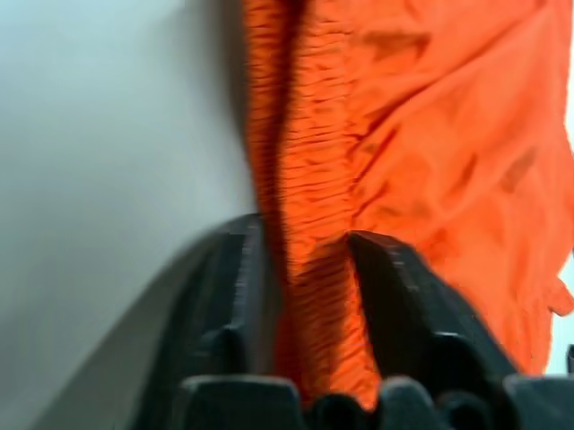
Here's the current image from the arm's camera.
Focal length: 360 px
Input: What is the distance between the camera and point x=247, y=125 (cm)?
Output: Close to 9.4 centimetres.
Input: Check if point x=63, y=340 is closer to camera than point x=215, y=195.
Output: yes
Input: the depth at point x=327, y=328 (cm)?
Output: It's about 9.5 centimetres away.
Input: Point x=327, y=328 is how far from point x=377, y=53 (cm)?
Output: They're about 8.1 centimetres apart.
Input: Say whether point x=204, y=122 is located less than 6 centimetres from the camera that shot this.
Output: no
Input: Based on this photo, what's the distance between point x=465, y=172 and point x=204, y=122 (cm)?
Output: approx 10.2 centimetres
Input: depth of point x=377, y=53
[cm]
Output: Maybe 10.5 centimetres.
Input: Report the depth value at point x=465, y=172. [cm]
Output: Point x=465, y=172 sits about 13.7 centimetres away.
